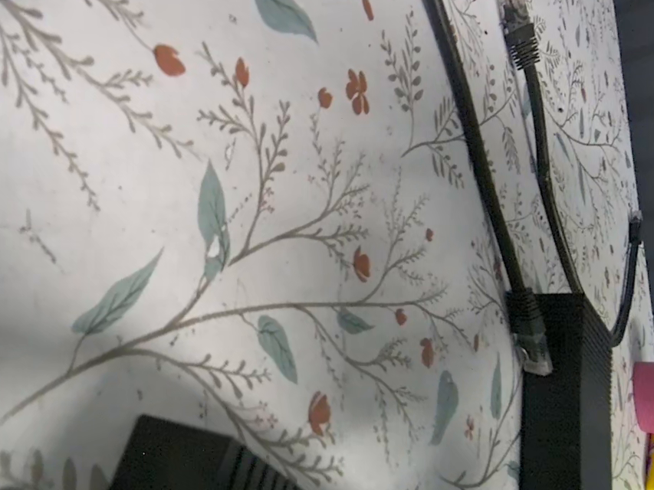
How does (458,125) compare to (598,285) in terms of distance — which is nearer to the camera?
(458,125)

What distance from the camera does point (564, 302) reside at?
32.6 centimetres

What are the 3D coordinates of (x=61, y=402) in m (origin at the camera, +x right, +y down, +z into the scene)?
(-0.052, 0.029, 0.091)

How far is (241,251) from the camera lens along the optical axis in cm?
14.0

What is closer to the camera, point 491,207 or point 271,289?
point 271,289

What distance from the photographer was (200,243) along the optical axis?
12.8 centimetres

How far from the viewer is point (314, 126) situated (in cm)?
17.8

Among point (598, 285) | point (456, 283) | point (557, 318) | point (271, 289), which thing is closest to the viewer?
point (271, 289)

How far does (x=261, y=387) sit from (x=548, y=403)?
21.4cm

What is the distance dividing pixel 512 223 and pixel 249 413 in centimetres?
24.0

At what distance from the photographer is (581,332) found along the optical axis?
31.6 cm

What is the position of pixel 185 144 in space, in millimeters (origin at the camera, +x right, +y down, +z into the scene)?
(-36, -24, 127)

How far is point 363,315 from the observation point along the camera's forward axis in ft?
0.623

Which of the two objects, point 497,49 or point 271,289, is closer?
point 271,289

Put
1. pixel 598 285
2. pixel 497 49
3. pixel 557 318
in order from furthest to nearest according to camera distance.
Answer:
1. pixel 598 285
2. pixel 497 49
3. pixel 557 318

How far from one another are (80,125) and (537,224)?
327 mm

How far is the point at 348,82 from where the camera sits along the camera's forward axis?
0.200m

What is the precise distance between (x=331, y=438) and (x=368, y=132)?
10.5 cm

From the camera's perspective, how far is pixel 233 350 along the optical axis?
0.134 metres

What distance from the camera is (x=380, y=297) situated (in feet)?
0.662

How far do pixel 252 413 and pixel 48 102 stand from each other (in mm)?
88

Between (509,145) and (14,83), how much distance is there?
30.4 cm

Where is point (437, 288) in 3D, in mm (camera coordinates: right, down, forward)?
(43, 18, 242)
